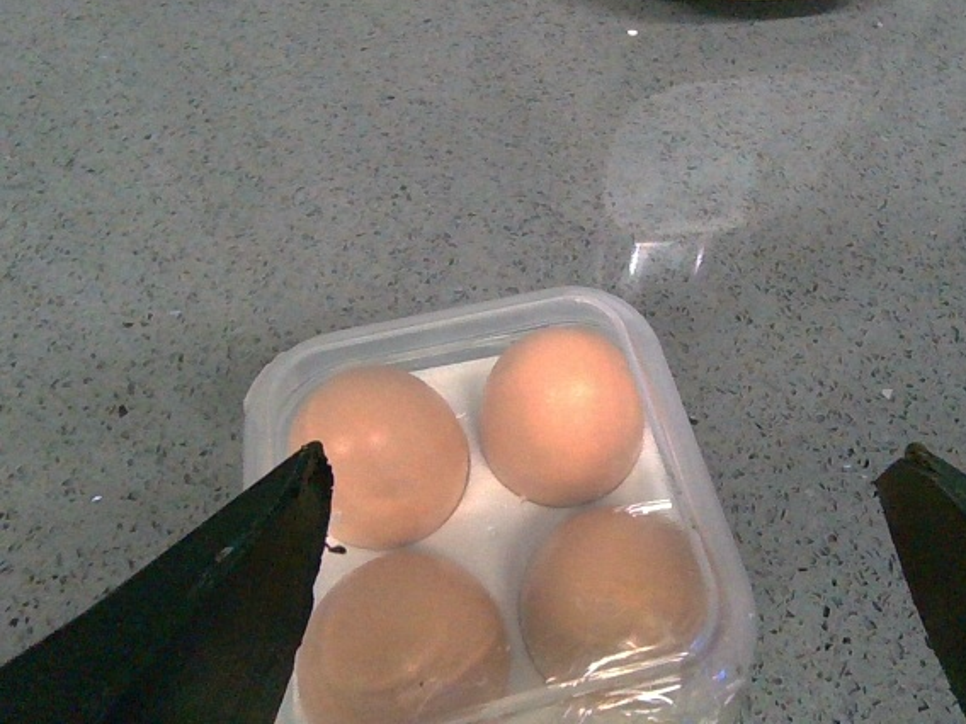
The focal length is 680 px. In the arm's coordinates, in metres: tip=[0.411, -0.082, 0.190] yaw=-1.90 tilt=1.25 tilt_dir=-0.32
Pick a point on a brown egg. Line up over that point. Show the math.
Brown egg: pixel (562, 413)
Spot straight below the gripper: (591, 572)
Error right in the image: about -0.005 m
Error up in the image: about 0.034 m
Image right, in the arm's axes = (cos(yaw), sin(yaw)) = (cos(-1.90), sin(-1.90)) = (-0.323, -0.946)
Image up, in the arm's axes = (-sin(yaw), cos(yaw)) = (0.946, -0.323)
Move = error right * image right + error up * image up = -0.005 * (-0.323, -0.946) + 0.034 * (0.946, -0.323) = (0.034, -0.006) m
Target = tip + move = (0.411, -0.082) + (0.034, -0.006) = (0.445, -0.088) m
Length of the move = sqrt(0.034^2 + (-0.006)^2) = 0.035 m
Already lined up (within 0.02 m)? 0.035 >= 0.02, so no
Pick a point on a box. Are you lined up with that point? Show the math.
Box: pixel (444, 320)
Spot straight below the gripper: (591, 572)
Error right in the image: about -0.031 m
Error up in the image: about 0.052 m
Image right, in the arm's axes = (cos(yaw), sin(yaw)) = (cos(-1.90), sin(-1.90)) = (-0.323, -0.946)
Image up, in the arm's axes = (-sin(yaw), cos(yaw)) = (0.946, -0.323)
Move = error right * image right + error up * image up = -0.031 * (-0.323, -0.946) + 0.052 * (0.946, -0.323) = (0.059, 0.013) m
Target = tip + move = (0.411, -0.082) + (0.059, 0.013) = (0.470, -0.069) m
Length of the move = sqrt(0.059^2 + 0.013^2) = 0.060 m
Lined up (within 0.02 m)? 0.060 >= 0.02, so no
